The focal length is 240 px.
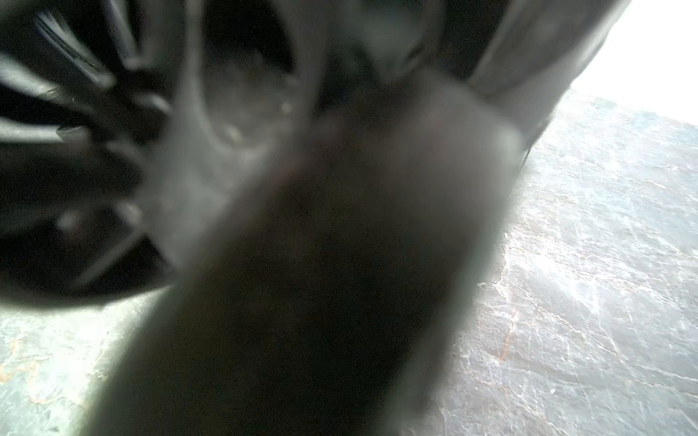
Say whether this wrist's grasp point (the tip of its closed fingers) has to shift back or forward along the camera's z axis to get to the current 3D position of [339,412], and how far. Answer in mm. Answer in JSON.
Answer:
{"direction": "back", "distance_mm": 35}

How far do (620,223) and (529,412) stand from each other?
0.215 m

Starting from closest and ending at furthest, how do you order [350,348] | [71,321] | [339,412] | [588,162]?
[339,412], [350,348], [71,321], [588,162]

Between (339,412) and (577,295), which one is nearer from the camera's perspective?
(339,412)

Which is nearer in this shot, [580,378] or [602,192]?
[580,378]

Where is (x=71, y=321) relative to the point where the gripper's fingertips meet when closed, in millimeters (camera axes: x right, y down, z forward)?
(-199, 23, 82)

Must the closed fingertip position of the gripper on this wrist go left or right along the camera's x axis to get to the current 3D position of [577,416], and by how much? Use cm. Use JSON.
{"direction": "right", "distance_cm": 15.2}

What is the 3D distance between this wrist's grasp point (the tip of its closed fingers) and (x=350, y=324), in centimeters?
1.0

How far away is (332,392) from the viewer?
0.067m

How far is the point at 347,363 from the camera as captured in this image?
0.247 ft

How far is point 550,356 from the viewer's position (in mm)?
178

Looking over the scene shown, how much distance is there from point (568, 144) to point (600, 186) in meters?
0.068

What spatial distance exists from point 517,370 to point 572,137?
31.2cm

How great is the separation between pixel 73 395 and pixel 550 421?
0.305 metres

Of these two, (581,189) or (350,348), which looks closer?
(350,348)

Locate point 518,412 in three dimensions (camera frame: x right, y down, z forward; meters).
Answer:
(0.114, 0.122, 0.159)

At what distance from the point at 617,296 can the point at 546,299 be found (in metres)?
0.064

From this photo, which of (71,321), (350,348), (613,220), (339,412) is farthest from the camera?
(613,220)

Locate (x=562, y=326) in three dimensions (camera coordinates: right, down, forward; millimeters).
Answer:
(170, 83, 190)

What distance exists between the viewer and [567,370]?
17.4 centimetres

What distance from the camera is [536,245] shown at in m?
0.231

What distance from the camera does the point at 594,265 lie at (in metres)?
0.221

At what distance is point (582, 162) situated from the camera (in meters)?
0.300

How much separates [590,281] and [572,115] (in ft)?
0.868

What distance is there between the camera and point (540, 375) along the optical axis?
172 mm

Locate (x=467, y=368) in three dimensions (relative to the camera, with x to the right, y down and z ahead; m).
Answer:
(0.087, 0.102, 0.172)

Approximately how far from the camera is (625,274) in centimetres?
21.8
